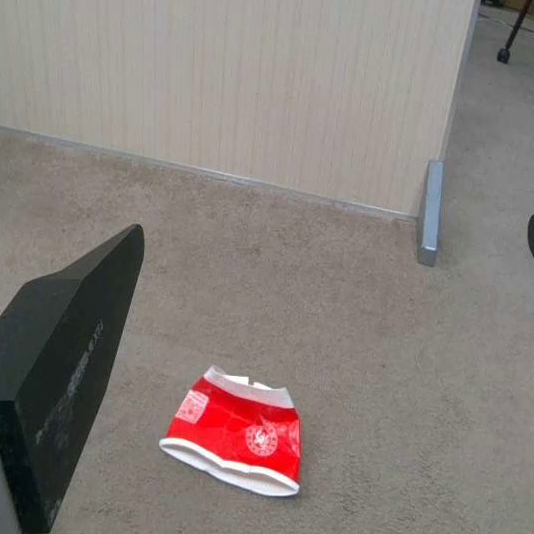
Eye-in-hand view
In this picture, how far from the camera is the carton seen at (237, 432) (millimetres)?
~585 mm

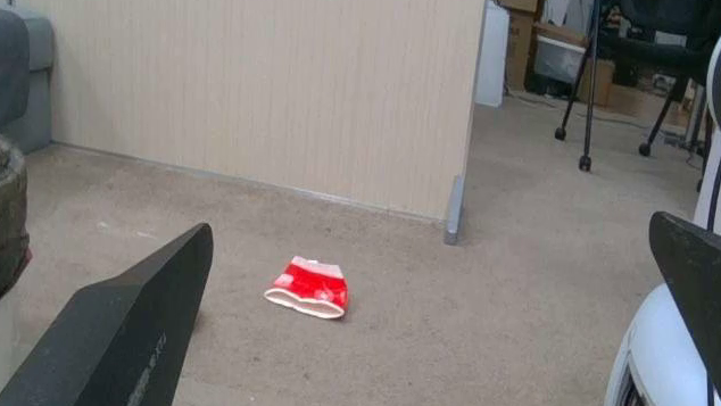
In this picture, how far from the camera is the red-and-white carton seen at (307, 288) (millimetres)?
~1109 mm

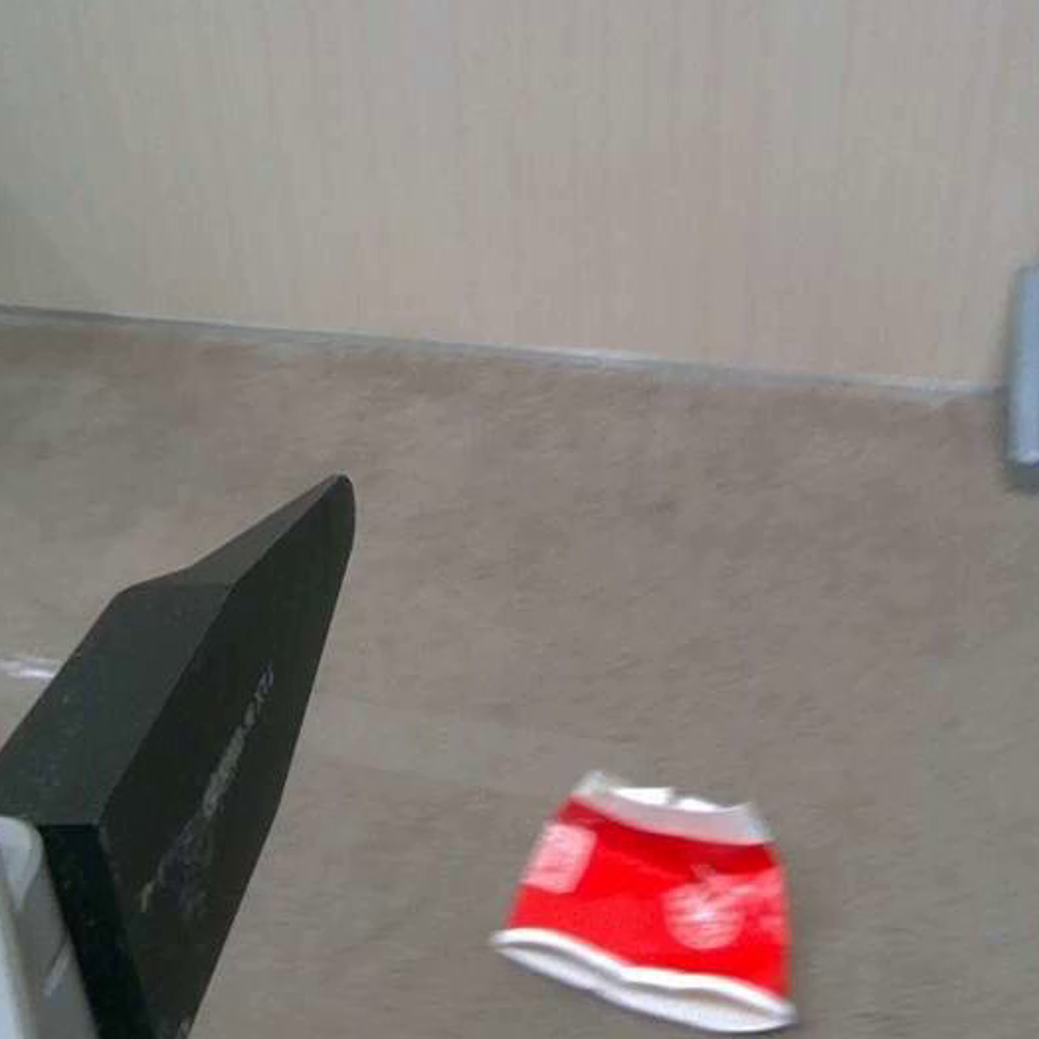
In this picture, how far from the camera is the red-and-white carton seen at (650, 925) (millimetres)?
~551 mm

